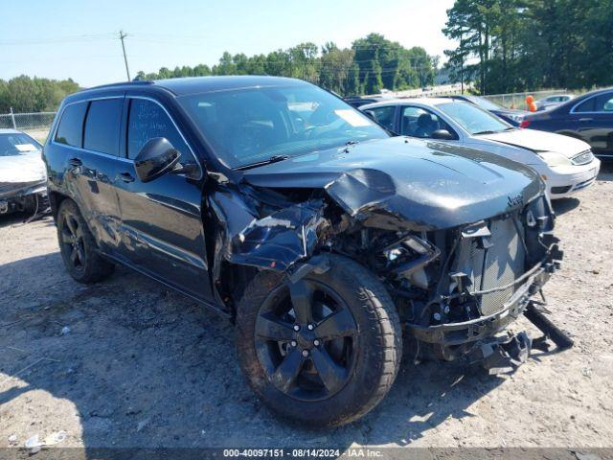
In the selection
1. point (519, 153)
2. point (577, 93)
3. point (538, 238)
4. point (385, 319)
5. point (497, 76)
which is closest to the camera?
point (385, 319)

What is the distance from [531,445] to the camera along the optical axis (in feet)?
8.51

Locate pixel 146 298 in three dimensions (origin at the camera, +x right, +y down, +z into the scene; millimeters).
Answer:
(-1580, 674, 4879)

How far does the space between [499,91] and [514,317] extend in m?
65.2

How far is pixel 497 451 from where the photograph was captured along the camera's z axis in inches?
101

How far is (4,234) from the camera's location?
26.9 ft

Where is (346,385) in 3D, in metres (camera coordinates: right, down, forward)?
(0.21, 0.81, 2.58)

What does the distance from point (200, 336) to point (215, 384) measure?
0.72 m

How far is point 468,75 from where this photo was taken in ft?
233

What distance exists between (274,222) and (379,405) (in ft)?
4.27

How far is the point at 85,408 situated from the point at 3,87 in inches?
2674

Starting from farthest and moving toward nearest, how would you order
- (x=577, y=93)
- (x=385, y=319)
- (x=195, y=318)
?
(x=577, y=93), (x=195, y=318), (x=385, y=319)

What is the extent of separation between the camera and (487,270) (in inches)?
111

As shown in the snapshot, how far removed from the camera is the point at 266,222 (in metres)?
2.65

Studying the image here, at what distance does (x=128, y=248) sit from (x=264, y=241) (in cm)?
208

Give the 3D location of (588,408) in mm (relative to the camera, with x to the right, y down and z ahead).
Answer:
(1619, 1025, 2844)

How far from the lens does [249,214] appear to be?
290 cm

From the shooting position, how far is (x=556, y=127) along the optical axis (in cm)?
984

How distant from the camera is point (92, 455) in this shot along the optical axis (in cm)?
278

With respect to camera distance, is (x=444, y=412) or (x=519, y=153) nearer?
(x=444, y=412)

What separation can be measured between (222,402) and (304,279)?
1084 millimetres

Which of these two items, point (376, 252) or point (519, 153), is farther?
point (519, 153)

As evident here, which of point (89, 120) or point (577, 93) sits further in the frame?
point (577, 93)
